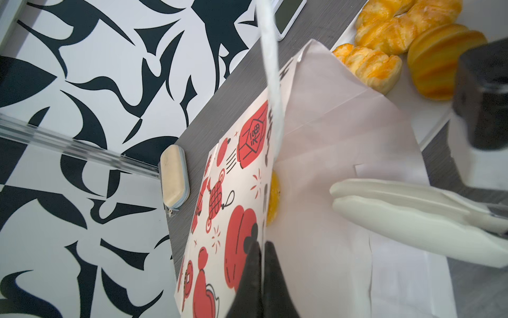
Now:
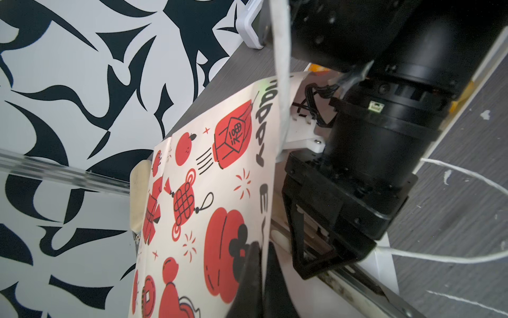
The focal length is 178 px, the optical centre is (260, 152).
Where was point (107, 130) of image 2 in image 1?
[140, 118]
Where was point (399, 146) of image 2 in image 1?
moved
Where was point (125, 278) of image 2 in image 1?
[157, 248]
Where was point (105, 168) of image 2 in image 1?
[137, 153]
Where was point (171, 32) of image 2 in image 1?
[197, 26]
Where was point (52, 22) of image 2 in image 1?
[99, 20]
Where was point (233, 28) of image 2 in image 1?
[253, 21]
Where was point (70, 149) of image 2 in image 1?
[109, 134]
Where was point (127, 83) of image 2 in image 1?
[158, 74]
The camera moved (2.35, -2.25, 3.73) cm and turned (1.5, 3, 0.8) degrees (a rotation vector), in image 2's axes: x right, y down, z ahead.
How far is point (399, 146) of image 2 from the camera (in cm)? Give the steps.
Same point in image 1: it moved, so can't triangulate
Depth by eye ~ 9.9 cm
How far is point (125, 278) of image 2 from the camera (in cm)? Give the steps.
Same point in image 1: (157, 248)
Lens distortion: small, but non-square pixels can throw off triangulation
Depth by eye ~ 43.3 cm
